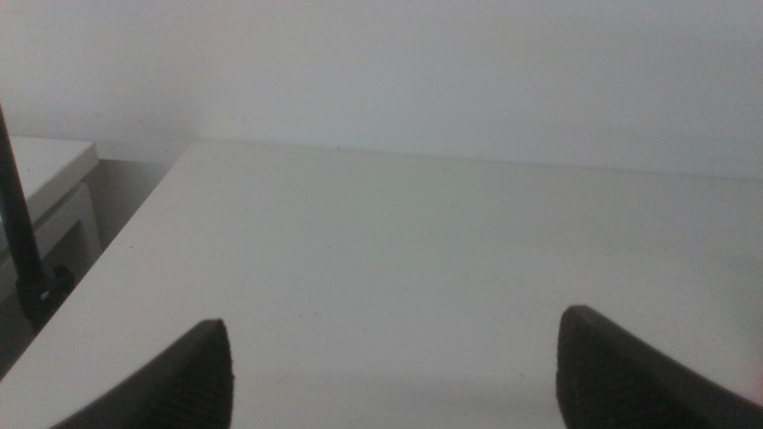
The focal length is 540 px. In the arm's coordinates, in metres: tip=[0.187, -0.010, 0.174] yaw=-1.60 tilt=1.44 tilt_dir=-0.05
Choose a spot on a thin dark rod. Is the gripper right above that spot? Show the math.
Thin dark rod: pixel (22, 227)
Where the gripper would land: below the image
Gap right in the image ≈ -0.256 m
Gap up in the image ≈ 0.259 m
Image right, in the arm's axes = (cos(yaw), sin(yaw)) = (cos(-1.60), sin(-1.60)) = (-0.029, -1.000)
Image up, in the arm's axes = (-sin(yaw), cos(yaw)) = (1.000, -0.029)
Move = gap right · image right + gap up · image up = -0.256 · (-0.029, -1.000) + 0.259 · (1.000, -0.029) = (0.266, 0.248) m
Goal = tip + move = (0.187, -0.010) + (0.266, 0.248) = (0.453, 0.238) m
Length of the move = √(0.266² + 0.248²) = 0.364 m
Lined up (within 0.02 m)? 0.364 ≥ 0.02, so no
